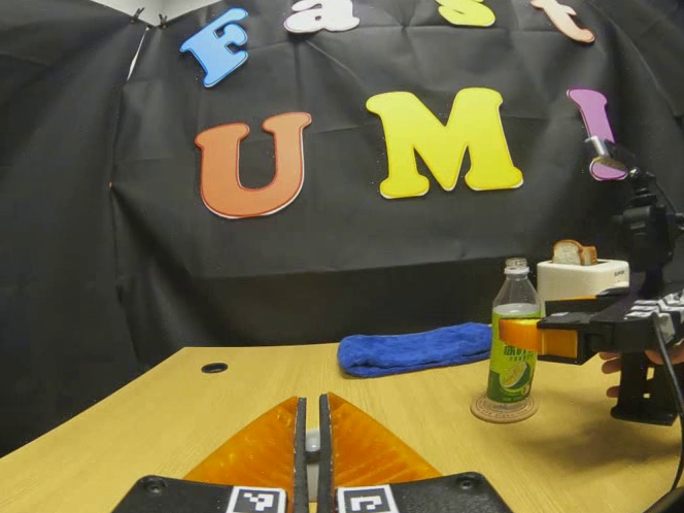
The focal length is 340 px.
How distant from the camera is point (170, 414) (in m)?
0.38

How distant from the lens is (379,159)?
29.63 inches

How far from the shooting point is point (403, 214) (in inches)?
29.08

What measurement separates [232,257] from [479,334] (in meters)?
0.59

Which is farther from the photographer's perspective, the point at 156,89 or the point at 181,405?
the point at 156,89

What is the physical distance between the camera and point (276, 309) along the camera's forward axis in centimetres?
76.3

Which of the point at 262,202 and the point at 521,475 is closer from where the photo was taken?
the point at 521,475

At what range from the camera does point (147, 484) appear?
57 mm

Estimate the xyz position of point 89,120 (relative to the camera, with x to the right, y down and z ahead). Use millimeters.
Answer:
(-745, -480, 691)

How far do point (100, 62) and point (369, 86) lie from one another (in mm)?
905

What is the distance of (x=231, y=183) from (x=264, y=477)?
817 millimetres

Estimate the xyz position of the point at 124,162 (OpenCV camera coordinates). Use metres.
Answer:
(-0.641, -0.327, 0.788)

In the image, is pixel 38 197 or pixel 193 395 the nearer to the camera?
pixel 193 395

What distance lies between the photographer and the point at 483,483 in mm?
63

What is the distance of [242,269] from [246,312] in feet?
0.40

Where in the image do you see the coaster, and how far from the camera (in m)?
(504, 409), 0.336 m

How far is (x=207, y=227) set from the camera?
0.79 m

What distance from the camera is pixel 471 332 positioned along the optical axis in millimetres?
598

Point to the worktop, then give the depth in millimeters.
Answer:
(166, 432), 326 millimeters
